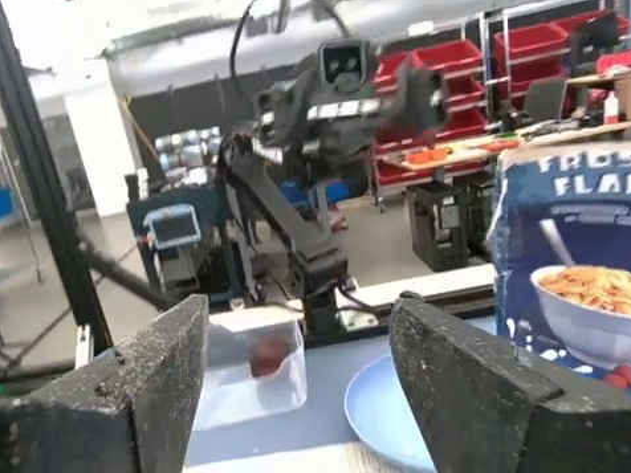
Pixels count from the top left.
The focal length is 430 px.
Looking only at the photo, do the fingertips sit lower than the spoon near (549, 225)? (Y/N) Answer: Y
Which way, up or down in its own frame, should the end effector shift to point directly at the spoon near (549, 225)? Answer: down
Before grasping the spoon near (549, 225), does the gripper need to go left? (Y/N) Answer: N
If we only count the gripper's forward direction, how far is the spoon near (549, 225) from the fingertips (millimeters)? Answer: about 305 millimeters
